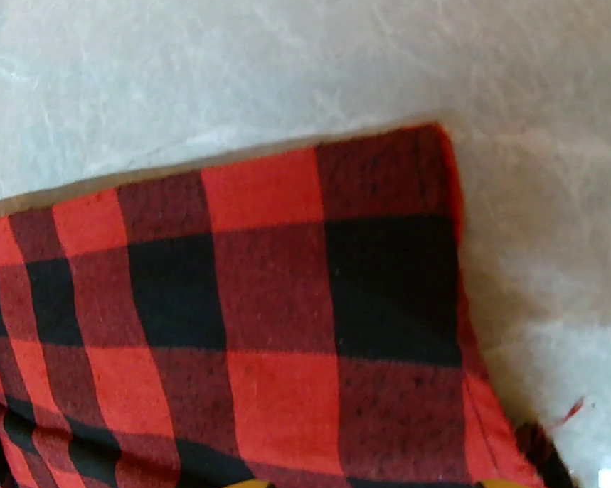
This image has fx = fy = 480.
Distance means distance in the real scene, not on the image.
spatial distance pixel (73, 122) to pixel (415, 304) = 14.9 centimetres.
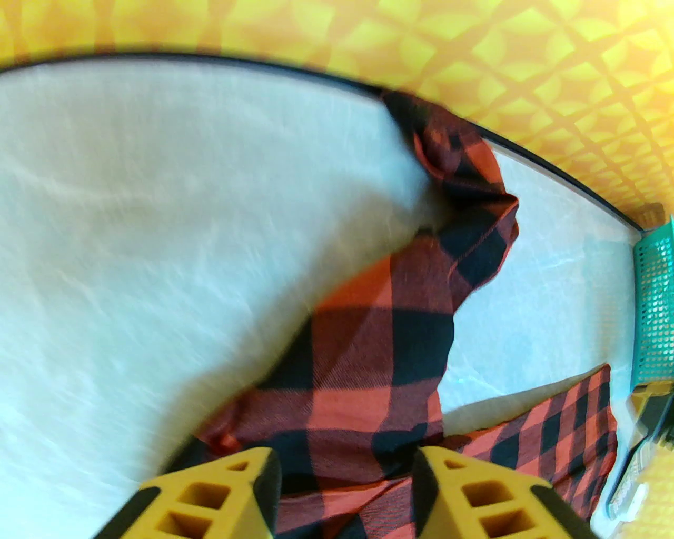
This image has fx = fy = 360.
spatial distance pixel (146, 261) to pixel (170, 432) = 8.6 centimetres.
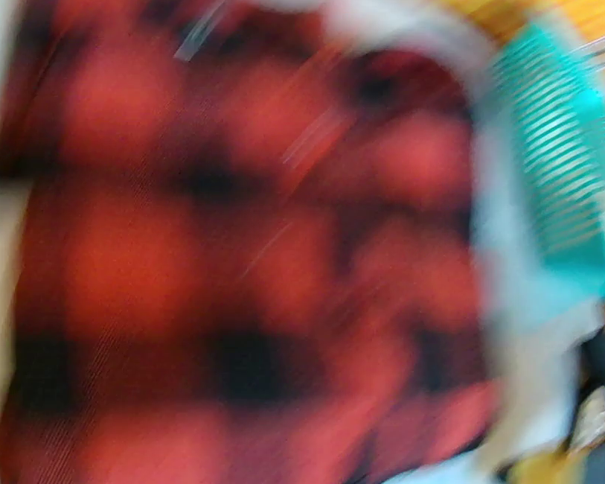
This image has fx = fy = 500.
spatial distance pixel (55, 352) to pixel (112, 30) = 15.1 centimetres.
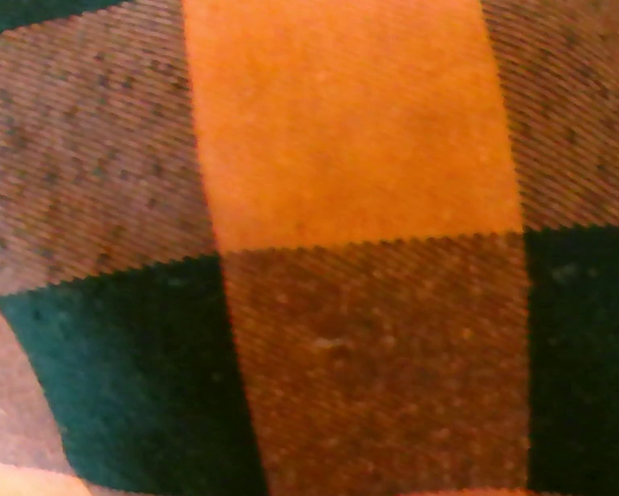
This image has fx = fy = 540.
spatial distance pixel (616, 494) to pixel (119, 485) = 8.9 centimetres.
